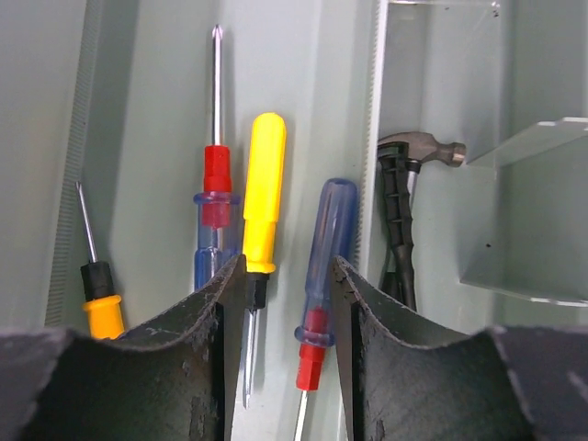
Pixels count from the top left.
Input: How far is it from the black-handled hammer at column 404, row 211 over to pixel column 266, row 299?
Output: 152 mm
Input: At what distance from the camera does pixel column 573, row 152 appear?
Output: 217 mm
Input: Which is closest to the camera between the yellow-handled screwdriver at column 264, row 188 and the black-handled hammer at column 404, row 211?
Output: The yellow-handled screwdriver
Input: Camera-to-blue-and-red screwdriver at column 328, row 234 range?
Output: 174 mm
